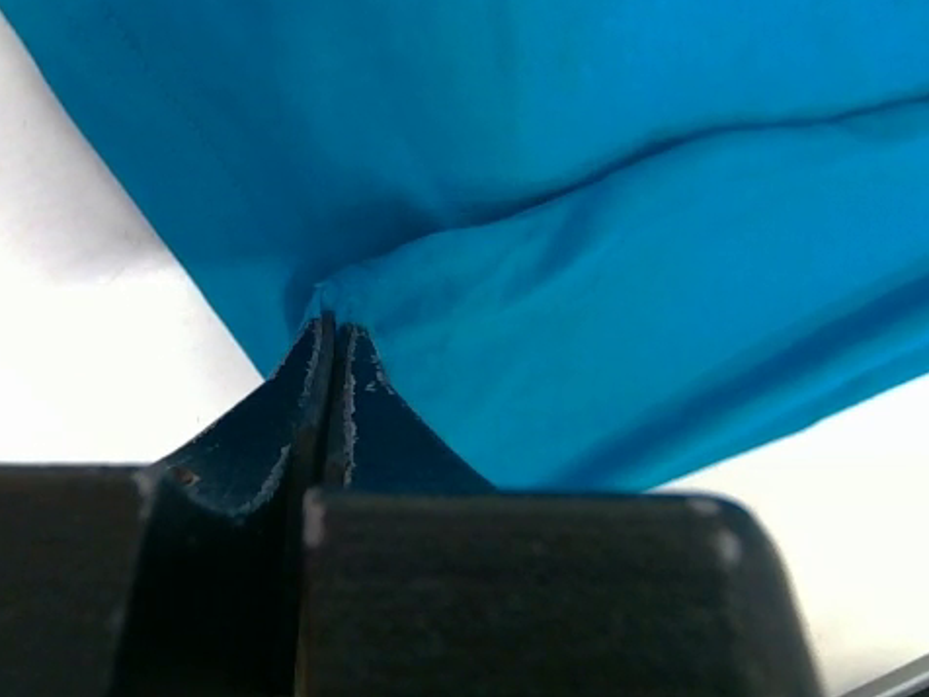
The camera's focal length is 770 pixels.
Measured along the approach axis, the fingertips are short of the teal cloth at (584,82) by 2.1 inches.
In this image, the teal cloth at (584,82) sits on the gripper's right.
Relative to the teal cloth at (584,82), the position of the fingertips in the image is lower.
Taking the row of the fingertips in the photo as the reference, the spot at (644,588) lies below it.
